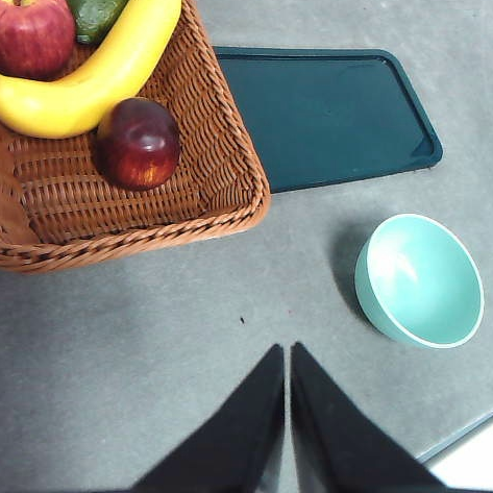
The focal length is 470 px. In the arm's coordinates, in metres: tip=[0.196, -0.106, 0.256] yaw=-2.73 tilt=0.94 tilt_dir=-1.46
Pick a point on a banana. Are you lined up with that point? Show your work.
Banana: at (82, 81)
Going straight down, the gripper lands at: (158, 456)
Offset right in the picture ≈ -0.095 m
Offset up in the picture ≈ 0.239 m
Picture right, in the arm's axes = (cos(yaw), sin(yaw)) = (cos(-2.73), sin(-2.73)) = (-0.916, -0.400)
Picture up, in the arm's axes = (-sin(yaw), cos(yaw)) = (0.400, -0.916)
Move = offset right * picture right + offset up * picture up = -0.095 * (-0.916, -0.400) + 0.239 * (0.400, -0.916) = (0.183, -0.181) m
Target = tip + move = (0.196, -0.106) + (0.183, -0.181) = (0.379, -0.287) m
Distance to move = sqrt(0.183^2 + (-0.181)^2) = 0.257 m
Lined up (within 0.02 m)? 0.257 >= 0.02, so no
